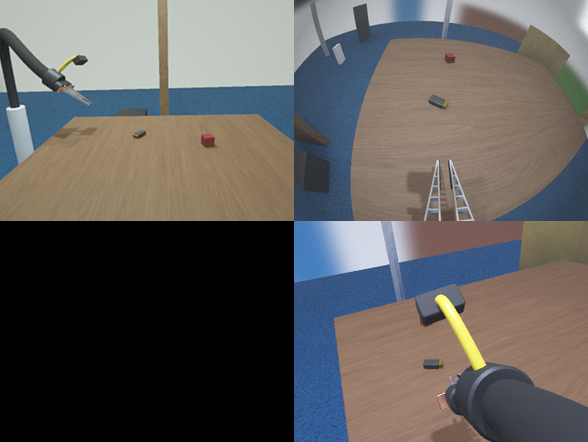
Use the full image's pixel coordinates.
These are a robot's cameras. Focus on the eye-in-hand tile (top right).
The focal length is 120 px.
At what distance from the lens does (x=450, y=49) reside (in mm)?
545

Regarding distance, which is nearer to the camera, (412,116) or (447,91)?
(412,116)

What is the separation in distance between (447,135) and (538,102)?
1.594 feet

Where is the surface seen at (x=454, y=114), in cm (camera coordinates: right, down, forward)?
(3.7, 1.0, 32.3)

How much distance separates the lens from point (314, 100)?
101.7 centimetres

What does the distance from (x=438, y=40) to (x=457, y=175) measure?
69.0cm

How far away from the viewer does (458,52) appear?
541mm

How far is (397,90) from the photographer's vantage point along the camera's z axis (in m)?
0.35

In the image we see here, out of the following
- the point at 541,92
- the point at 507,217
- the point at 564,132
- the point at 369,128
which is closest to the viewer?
the point at 369,128

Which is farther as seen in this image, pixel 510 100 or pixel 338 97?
pixel 338 97

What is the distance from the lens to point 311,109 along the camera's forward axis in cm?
92.9

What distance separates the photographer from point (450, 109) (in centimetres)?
33.0

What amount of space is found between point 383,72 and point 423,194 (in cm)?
41.9

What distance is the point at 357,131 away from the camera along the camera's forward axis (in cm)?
25.2

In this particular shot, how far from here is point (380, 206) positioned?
16.3 cm

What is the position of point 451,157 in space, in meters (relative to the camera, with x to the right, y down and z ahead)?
(0.024, 0.110, 0.253)

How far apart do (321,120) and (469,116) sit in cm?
170.1
